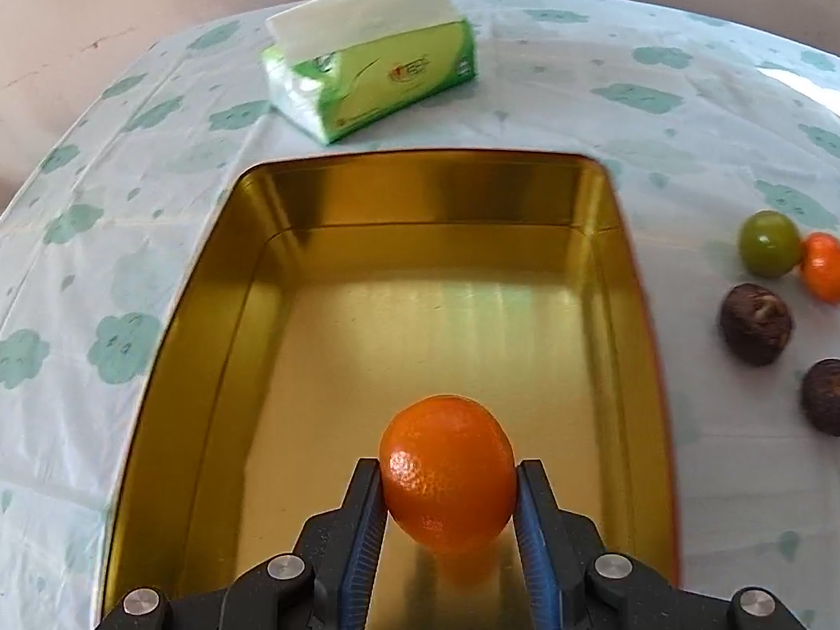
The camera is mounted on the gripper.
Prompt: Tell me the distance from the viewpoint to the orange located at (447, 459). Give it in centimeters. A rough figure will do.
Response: Depth: 11 cm.

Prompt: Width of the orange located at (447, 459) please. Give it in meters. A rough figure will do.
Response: I'd estimate 0.03 m.

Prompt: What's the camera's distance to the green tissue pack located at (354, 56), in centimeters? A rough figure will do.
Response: 27 cm, roughly.

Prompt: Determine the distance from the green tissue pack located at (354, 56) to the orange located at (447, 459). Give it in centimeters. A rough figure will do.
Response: Roughly 27 cm in a straight line.

